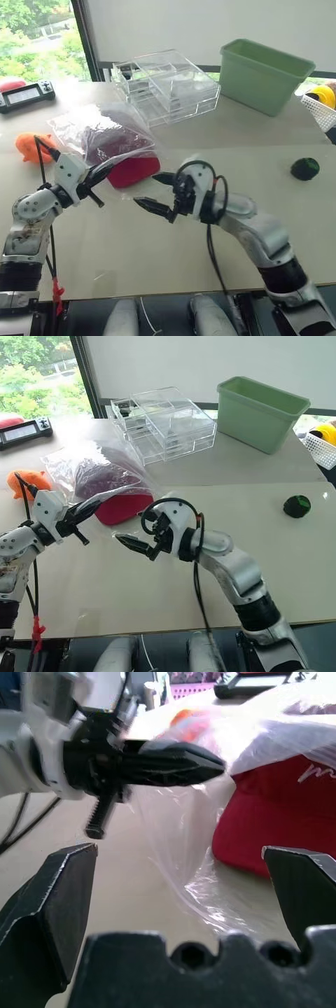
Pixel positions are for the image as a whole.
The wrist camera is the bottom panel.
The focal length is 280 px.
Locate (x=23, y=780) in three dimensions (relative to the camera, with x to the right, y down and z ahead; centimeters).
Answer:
(-11.4, -4.7, 21.4)

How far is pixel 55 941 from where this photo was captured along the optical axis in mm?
63

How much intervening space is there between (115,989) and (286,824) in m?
0.255

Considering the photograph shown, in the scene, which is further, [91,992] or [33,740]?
[33,740]

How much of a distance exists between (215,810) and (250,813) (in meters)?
0.045

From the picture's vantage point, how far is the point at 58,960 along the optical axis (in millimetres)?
64

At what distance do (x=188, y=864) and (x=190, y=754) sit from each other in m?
0.100

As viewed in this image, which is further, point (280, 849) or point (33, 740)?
point (33, 740)

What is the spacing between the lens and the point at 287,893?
0.089 metres

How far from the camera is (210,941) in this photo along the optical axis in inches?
7.44

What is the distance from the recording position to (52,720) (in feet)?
0.586

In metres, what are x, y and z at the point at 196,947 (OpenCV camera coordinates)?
(0.006, 0.022, 0.056)

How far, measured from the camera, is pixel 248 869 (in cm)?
23.6

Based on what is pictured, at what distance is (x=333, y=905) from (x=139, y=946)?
0.048 metres

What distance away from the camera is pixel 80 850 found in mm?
85

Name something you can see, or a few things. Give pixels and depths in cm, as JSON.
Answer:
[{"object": "cap", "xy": [305, 815], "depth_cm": 26.6}]

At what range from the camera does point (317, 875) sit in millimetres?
73

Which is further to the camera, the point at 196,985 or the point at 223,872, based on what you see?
the point at 223,872
